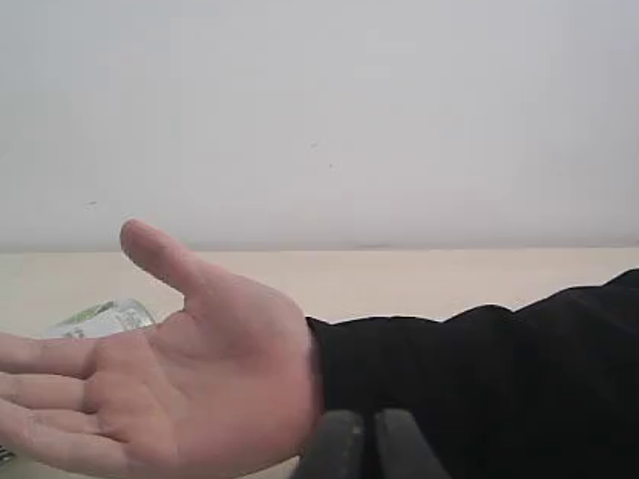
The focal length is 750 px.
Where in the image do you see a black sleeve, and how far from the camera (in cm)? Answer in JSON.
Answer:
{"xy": [596, 387], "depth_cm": 31.2}

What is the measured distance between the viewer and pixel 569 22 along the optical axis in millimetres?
645

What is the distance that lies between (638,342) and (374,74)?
39.0 centimetres

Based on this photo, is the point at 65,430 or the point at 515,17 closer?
the point at 65,430

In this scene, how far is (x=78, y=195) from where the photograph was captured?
0.677m

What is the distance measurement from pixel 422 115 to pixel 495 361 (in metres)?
0.387

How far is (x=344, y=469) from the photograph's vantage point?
95 millimetres

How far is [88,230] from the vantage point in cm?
69.2

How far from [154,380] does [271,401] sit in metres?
0.054

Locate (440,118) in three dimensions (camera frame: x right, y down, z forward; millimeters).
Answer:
(109, -109, 676)

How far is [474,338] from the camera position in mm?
331

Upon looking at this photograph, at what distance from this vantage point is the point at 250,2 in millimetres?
616

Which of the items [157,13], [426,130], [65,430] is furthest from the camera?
[426,130]

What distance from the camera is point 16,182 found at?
0.667 meters

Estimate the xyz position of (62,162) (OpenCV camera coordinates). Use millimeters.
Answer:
(-218, -65, 663)

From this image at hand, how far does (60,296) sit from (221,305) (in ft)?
1.030

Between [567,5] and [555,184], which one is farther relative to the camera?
[555,184]

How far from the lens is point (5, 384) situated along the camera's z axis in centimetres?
31.8
